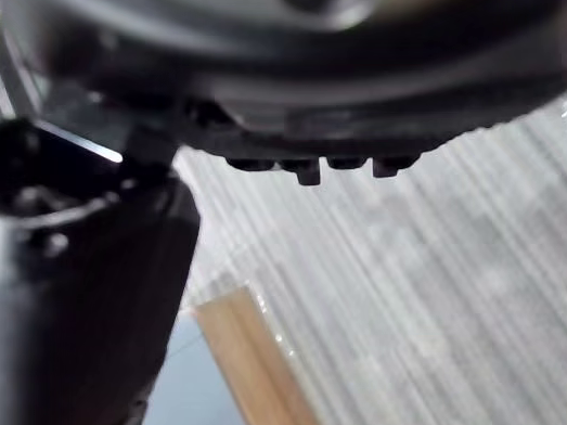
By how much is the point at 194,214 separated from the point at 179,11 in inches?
1.63

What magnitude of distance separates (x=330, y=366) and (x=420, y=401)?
0.958 feet

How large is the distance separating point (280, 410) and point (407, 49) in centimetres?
118.4

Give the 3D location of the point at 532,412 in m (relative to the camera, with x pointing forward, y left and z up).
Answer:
(0.667, -0.541, -0.434)

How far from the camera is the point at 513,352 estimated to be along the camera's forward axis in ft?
2.184

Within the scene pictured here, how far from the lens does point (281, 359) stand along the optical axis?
111.4 centimetres

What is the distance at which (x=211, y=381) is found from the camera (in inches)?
36.40

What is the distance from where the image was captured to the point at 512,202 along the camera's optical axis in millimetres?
603

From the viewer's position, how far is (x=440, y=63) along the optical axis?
1.86 inches

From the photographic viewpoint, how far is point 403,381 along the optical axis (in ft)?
2.857

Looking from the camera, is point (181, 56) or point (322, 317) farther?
point (322, 317)

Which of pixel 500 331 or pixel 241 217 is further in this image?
pixel 241 217

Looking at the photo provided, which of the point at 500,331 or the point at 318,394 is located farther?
the point at 318,394

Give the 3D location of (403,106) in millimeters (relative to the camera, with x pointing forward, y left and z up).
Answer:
(54, -20, 17)

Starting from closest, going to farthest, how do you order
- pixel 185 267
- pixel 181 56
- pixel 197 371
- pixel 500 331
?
pixel 181 56 < pixel 185 267 < pixel 500 331 < pixel 197 371

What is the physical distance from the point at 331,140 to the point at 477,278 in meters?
0.753

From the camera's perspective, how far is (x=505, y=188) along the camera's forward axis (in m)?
0.606

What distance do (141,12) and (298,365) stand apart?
124.9 centimetres

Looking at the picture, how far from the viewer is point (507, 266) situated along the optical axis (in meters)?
0.634

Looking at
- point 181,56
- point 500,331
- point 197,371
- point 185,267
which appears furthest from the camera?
point 197,371

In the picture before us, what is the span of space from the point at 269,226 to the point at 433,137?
99.5 cm

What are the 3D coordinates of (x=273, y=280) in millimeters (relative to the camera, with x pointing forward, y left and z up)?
(1111, 34, -235)

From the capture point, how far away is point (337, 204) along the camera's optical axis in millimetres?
864
